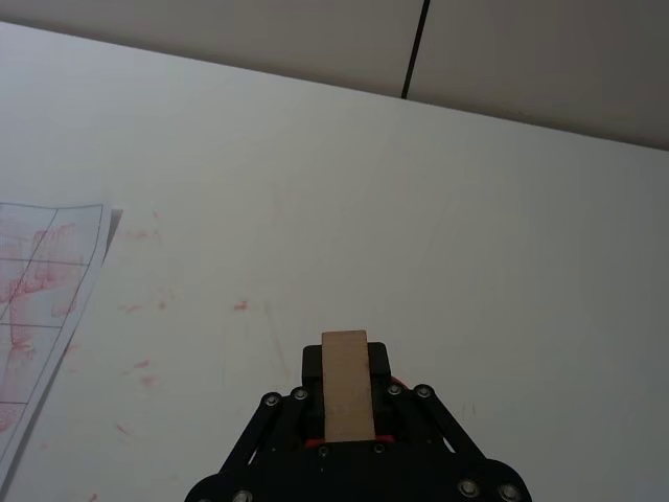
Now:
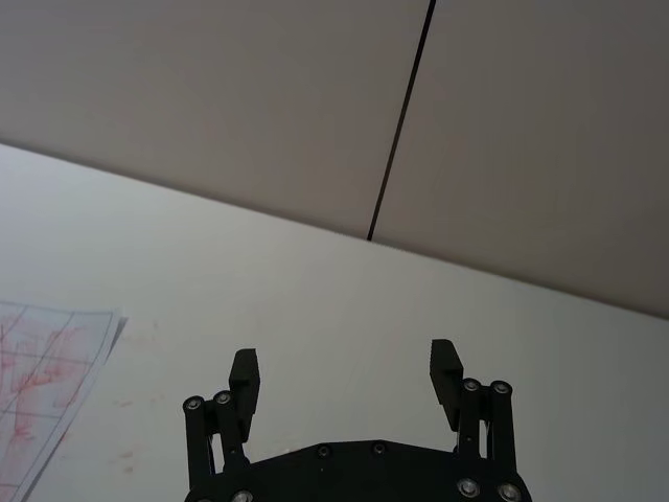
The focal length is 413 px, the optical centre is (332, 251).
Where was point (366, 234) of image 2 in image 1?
[400, 92]
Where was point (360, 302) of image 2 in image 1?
[398, 175]
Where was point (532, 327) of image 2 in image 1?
[610, 195]
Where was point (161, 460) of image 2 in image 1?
[181, 369]
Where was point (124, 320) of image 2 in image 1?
[119, 213]
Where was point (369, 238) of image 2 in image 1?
[404, 97]
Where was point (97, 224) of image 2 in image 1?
[71, 100]
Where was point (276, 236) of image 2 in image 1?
[290, 101]
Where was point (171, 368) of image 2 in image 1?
[181, 265]
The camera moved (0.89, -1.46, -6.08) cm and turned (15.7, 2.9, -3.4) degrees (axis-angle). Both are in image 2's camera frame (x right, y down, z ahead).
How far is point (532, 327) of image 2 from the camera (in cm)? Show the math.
Match in image 1: (610, 195)
Lens distortion: small
Corrected for the turn = (610, 195) rotated by (-15.7, -2.9, 3.4) degrees = (581, 324)
Parallax in x = 581 - 532 = 49 px
Pixels from centre = 581 - 332 = 249 px
Depth = (focal length * move right - pixels from centre * move ahead) / parallax = (413 * 0.89 - 249 * (-6.08)) / 49 = (367.57 - (-1513.92)) / 49 = 1881.49 / 49 = 38.4 cm
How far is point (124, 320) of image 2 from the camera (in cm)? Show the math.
Match in image 1: (119, 213)
Lens distortion: small
Corrected for the turn = (119, 213) rotated by (-15.7, -2.9, 3.4) degrees = (89, 314)
Parallax in x = 89 - 124 = -35 px
Pixels from centre = 89 - 332 = -243 px
Depth = (focal length * move right - pixels from centre * move ahead) / parallax = (413 * 0.89 - (-243) * (-6.08)) / (-35) = (367.57 - 1477.44) / (-35) = -1109.87 / (-35) = 31.7 cm
